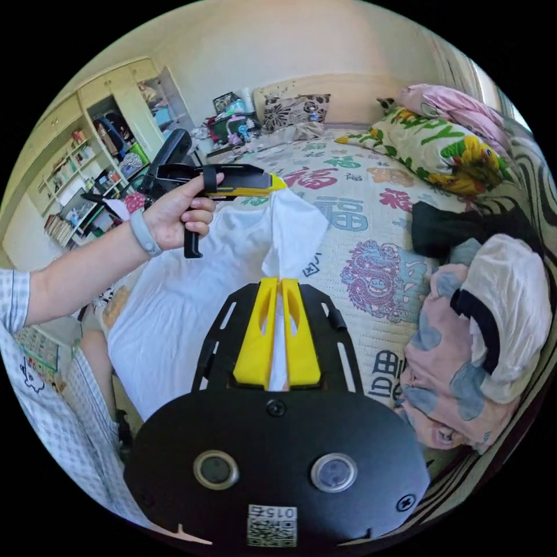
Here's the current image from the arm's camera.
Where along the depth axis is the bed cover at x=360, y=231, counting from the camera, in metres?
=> Somewhere near 0.288 metres.
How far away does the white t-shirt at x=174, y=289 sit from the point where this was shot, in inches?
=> The white t-shirt at x=174, y=289 sits about 12.7 inches away.
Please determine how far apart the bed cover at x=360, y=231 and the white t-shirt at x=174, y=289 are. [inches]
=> I get 16.2 inches.
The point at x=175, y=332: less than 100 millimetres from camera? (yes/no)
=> no
